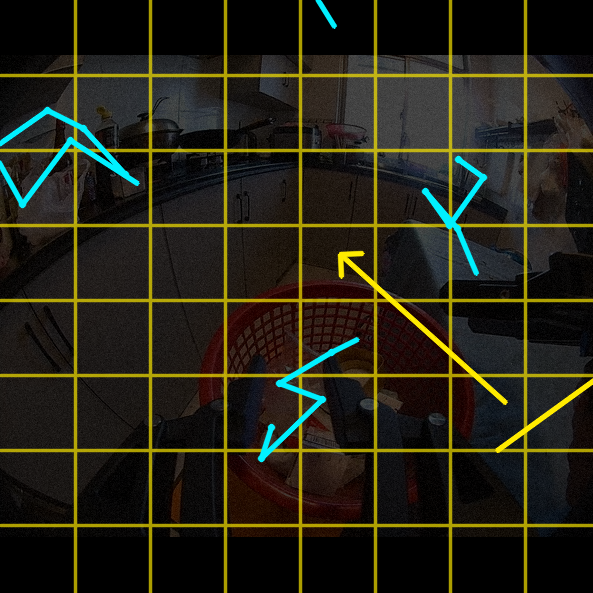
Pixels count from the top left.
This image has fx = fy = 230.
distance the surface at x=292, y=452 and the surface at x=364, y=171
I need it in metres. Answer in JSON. {"value_m": 1.461}
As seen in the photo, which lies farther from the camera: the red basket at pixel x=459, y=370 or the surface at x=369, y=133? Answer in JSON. {"value": "surface at x=369, y=133"}
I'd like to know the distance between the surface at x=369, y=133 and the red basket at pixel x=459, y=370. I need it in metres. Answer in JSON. {"value_m": 2.043}
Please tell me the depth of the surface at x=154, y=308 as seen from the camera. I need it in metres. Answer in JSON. {"value_m": 0.531}
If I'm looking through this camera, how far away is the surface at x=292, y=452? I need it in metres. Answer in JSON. {"value_m": 0.186}
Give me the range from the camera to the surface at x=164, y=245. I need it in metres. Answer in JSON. {"value_m": 0.510}
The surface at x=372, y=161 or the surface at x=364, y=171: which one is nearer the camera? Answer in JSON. {"value": "surface at x=364, y=171"}
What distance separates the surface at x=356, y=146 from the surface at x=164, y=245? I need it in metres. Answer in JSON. {"value_m": 1.561}
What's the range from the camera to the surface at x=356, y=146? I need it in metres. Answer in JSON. {"value_m": 1.375}
